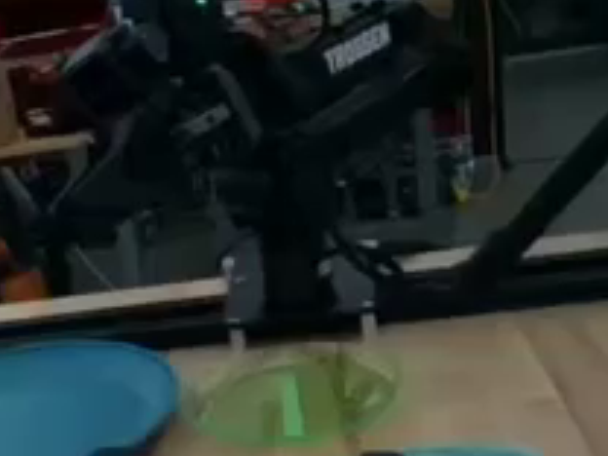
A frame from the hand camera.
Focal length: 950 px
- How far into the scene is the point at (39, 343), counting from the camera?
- approx. 0.757 meters
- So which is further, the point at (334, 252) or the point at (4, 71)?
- the point at (4, 71)
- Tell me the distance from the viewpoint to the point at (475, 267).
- approx. 0.794 meters
